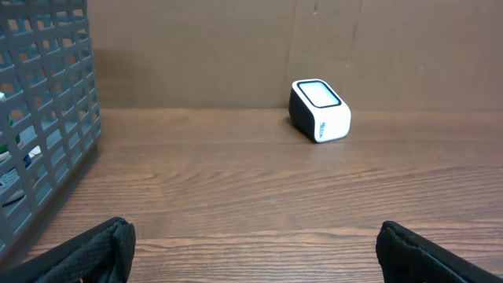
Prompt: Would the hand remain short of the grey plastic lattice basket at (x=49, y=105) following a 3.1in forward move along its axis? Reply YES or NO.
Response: YES.

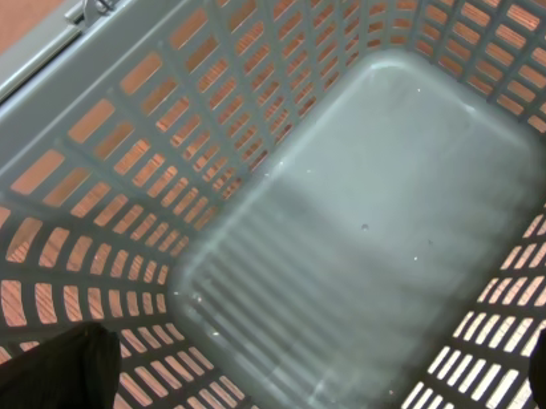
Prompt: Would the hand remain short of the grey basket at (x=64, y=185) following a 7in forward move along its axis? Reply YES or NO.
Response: NO.

